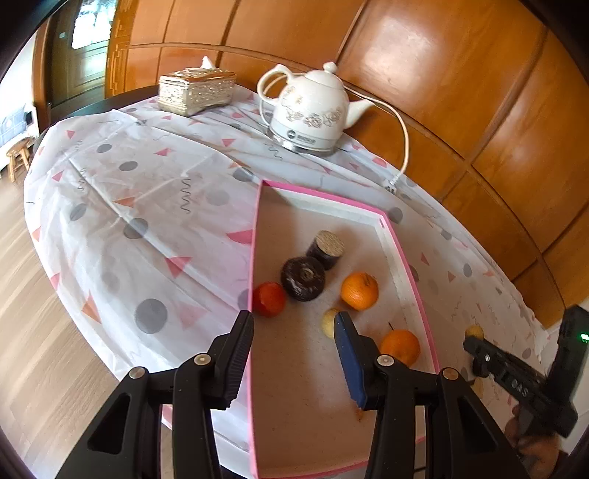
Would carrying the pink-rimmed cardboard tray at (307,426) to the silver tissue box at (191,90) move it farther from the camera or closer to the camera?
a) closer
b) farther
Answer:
b
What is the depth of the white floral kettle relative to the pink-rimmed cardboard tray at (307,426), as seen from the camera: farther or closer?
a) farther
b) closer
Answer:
a
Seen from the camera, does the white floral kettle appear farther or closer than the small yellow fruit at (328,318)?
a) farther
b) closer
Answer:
a
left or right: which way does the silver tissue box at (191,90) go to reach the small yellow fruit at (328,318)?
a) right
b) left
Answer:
a
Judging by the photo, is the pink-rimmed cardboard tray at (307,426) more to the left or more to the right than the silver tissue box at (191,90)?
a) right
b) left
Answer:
a
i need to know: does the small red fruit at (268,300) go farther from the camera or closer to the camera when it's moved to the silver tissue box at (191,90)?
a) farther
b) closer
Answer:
a
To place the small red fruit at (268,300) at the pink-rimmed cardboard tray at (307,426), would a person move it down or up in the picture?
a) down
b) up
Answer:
a
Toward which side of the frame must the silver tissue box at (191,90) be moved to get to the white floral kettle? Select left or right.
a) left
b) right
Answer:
b
